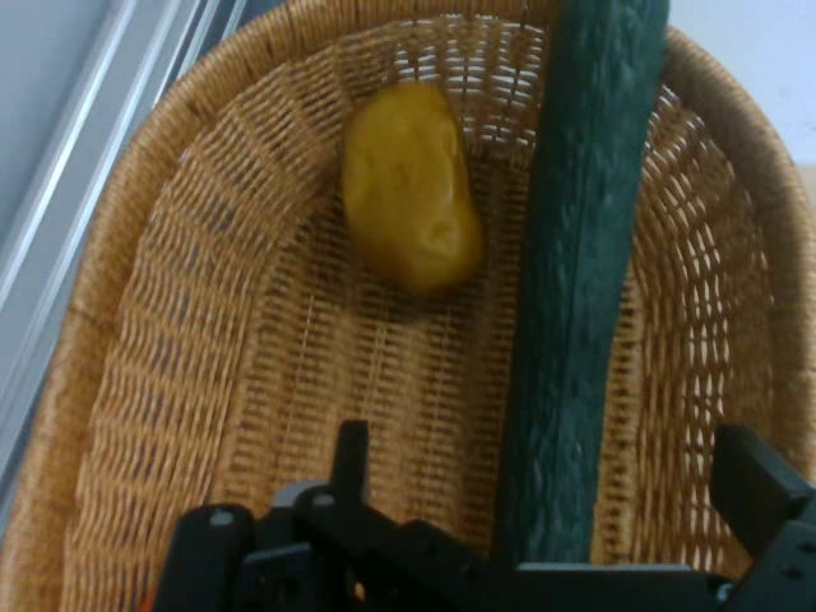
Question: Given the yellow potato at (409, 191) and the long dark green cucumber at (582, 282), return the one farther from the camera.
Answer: the yellow potato

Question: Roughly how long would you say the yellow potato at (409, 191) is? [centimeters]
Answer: 8.9 cm

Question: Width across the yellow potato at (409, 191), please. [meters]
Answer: 0.054 m

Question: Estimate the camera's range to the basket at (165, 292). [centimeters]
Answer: 32.1 cm

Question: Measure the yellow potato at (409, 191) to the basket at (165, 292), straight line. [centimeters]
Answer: 11.0 cm

